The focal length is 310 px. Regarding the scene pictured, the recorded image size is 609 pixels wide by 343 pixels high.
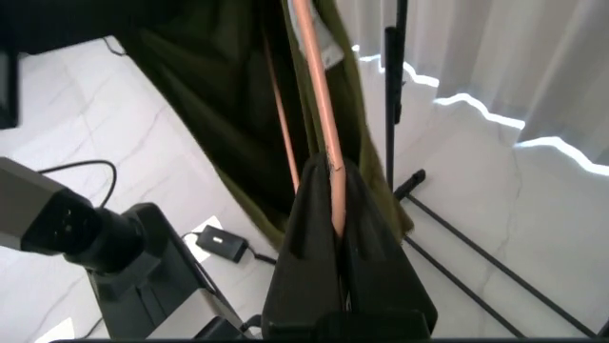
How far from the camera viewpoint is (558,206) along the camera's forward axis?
1.08 metres

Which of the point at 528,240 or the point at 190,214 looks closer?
the point at 528,240

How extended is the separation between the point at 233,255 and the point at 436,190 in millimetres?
837

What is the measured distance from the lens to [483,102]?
4.495 feet

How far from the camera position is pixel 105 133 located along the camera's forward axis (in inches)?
72.31

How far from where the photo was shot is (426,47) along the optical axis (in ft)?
4.72

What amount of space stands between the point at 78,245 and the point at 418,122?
136.7cm

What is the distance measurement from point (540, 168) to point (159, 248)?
1347 millimetres

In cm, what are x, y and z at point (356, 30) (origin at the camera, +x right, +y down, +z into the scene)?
(30.0, -78.1, 170.2)

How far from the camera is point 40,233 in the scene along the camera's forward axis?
36.9 cm

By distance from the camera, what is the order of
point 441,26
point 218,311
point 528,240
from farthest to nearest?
1. point 441,26
2. point 528,240
3. point 218,311

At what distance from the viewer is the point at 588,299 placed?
35.93 inches

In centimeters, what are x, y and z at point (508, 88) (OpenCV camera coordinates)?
(83.9, -33.9, 123.7)

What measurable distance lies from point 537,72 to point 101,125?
2.25 metres

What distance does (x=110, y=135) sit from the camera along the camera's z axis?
1812 mm

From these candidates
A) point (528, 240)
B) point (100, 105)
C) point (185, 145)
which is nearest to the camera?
point (528, 240)

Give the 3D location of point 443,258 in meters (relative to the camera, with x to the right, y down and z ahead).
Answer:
(0.495, 0.304, 1.069)

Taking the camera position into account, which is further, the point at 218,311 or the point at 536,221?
the point at 536,221

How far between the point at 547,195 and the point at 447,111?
1.753ft

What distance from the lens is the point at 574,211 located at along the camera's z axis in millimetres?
1058

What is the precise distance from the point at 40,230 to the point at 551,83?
1.45m

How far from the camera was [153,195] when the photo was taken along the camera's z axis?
1473 mm
